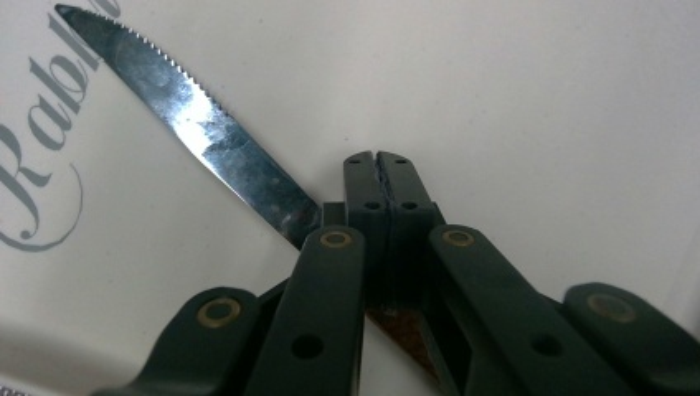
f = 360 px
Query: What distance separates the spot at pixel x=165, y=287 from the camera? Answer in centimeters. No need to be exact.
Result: I'd say 10 cm.
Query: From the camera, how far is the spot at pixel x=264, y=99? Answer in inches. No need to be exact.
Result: That's 4 in.
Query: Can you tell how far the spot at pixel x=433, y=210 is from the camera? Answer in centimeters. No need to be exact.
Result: Maybe 8 cm.
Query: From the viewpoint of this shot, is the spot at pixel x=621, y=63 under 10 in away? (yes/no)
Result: yes
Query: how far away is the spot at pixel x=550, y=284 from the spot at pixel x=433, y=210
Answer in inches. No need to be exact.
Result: 2 in or so.
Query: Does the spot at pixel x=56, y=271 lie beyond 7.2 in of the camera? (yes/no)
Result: no
